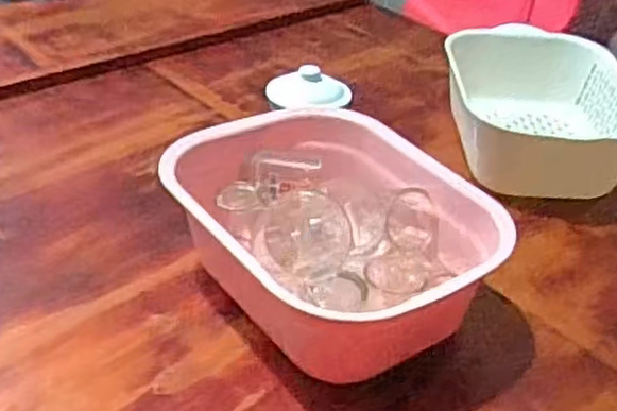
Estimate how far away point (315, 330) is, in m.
0.649
